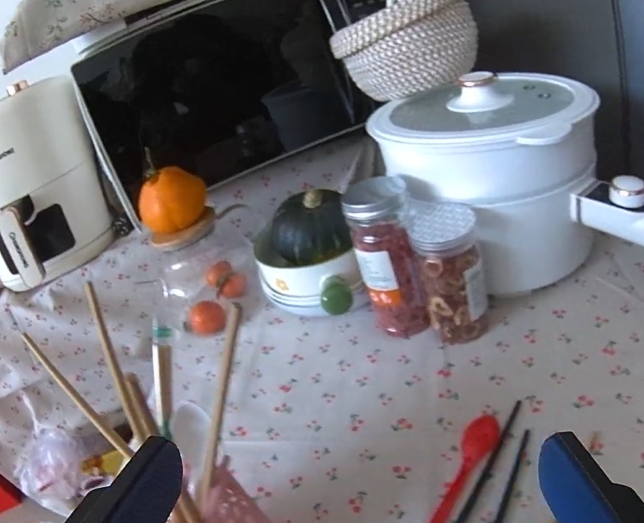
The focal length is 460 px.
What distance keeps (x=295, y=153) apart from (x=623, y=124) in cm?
48.4

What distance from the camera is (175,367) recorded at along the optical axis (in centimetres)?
51.5

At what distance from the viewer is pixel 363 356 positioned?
0.443 meters

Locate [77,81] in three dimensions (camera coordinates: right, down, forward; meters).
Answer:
(-0.314, -0.234, 0.500)

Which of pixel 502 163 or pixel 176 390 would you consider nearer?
pixel 502 163

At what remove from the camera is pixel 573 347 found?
0.364 meters

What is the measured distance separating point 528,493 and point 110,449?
0.676 metres

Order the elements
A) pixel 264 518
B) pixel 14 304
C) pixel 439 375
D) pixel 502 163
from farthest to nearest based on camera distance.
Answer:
pixel 14 304 > pixel 439 375 > pixel 502 163 > pixel 264 518

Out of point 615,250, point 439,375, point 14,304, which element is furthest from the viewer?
point 14,304

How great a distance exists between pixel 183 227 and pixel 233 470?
27.1cm

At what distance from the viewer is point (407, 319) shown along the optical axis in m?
0.438

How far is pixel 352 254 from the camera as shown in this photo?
461 millimetres

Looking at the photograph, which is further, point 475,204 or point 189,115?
point 189,115

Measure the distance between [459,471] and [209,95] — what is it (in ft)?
1.735

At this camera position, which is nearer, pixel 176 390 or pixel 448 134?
pixel 448 134

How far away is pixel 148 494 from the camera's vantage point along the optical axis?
7.3 centimetres

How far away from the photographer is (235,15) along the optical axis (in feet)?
1.777

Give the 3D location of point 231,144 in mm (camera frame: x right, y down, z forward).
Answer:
(-126, -162, 619)

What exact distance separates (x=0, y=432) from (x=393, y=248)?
0.766 metres

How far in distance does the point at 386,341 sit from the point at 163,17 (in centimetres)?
48.0

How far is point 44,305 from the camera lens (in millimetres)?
629

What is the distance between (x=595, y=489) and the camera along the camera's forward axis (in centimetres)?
6.3

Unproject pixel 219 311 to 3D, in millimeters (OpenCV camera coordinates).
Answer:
(-124, 58, 547)
